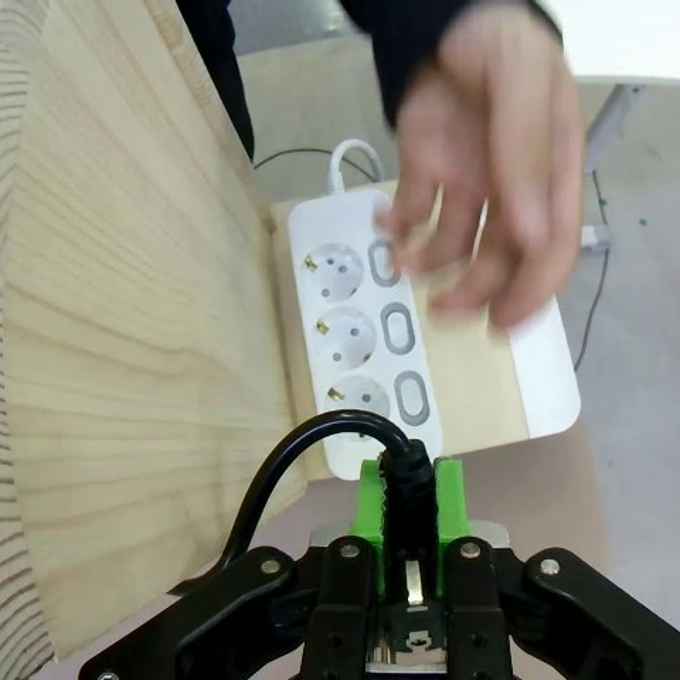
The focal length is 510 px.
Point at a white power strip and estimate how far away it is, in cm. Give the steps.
Location: (357, 308)
Opposite edges: (306, 342), (416, 319)
Size in the image = √((416 - 306)² + (342 - 319)²) = 112 px
Physical size ≈ 6.7 cm
Distance = focal length · physical size / size in the image = 510 · 6.7 / 112 = 30.5 cm
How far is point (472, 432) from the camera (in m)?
0.33
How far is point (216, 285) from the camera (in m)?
0.20
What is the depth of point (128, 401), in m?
0.11
